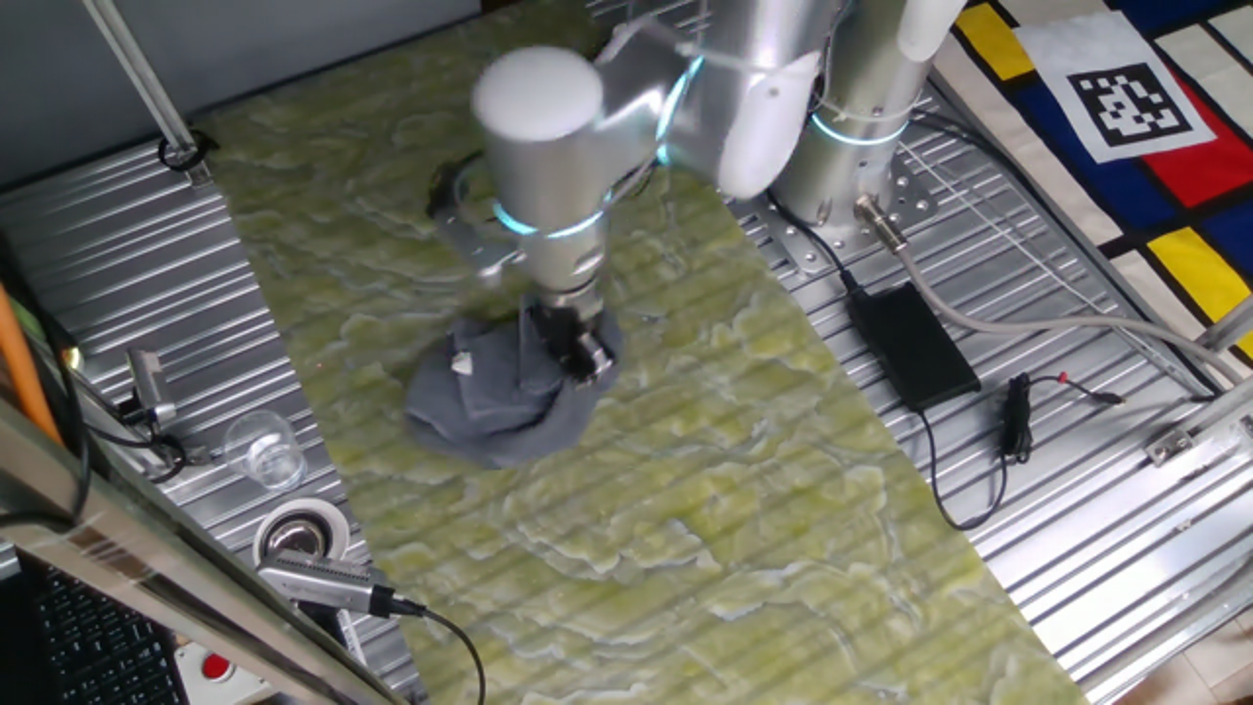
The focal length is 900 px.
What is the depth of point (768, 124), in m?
0.684
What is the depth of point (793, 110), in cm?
69.4
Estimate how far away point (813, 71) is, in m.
0.688
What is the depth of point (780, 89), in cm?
67.4
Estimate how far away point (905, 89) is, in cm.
100.8
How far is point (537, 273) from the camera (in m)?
0.803
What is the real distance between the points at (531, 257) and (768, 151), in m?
0.224
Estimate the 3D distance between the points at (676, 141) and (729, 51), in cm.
8.2
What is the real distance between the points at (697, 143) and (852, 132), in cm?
42.8
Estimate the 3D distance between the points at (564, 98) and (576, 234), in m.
0.149
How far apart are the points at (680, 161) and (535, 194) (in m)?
0.122
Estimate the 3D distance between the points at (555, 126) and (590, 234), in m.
0.140
